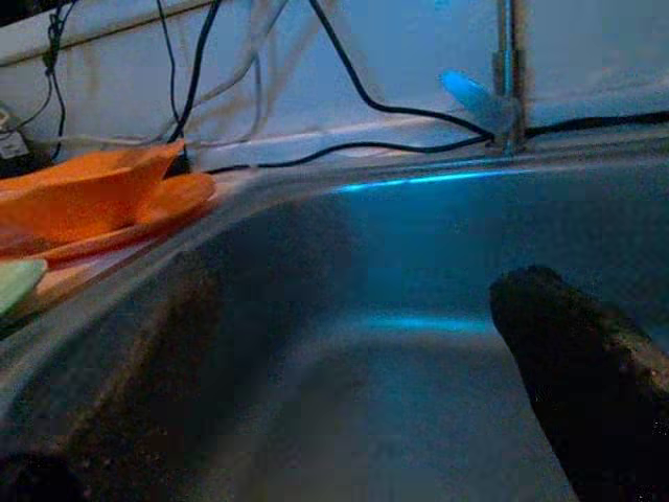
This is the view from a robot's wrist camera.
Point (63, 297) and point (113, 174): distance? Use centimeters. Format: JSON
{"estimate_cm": 11.1}
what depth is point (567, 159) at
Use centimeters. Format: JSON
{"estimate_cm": 32.6}
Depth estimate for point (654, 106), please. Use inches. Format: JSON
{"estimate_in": 13.9}
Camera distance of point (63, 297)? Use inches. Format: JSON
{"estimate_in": 9.8}
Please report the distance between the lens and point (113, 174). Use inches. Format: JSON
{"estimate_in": 12.5}
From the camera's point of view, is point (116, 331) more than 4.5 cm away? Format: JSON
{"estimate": true}
